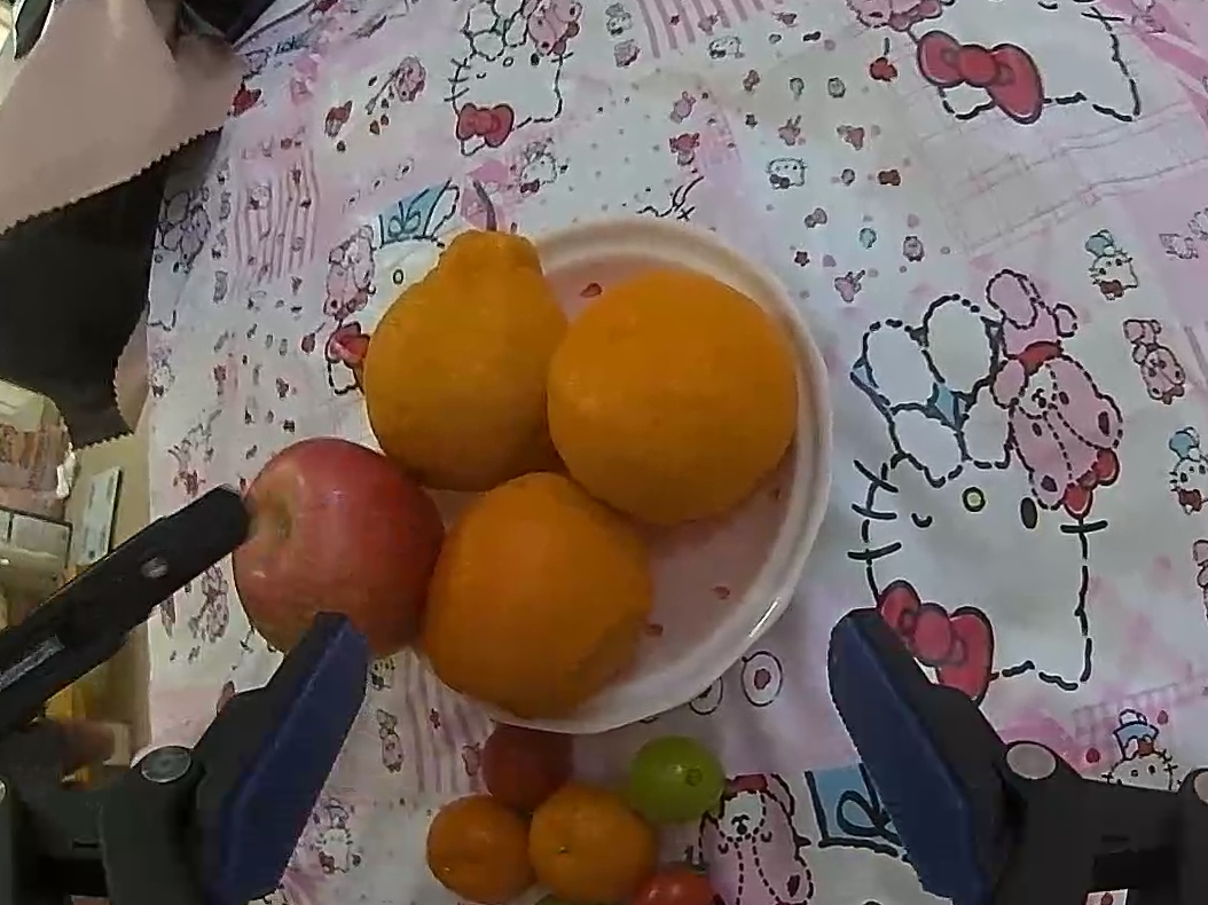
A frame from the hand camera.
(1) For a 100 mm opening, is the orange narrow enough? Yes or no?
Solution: Yes.
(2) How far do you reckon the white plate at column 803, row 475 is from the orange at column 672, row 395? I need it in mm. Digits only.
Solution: 54
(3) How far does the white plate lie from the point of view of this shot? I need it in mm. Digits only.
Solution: 218
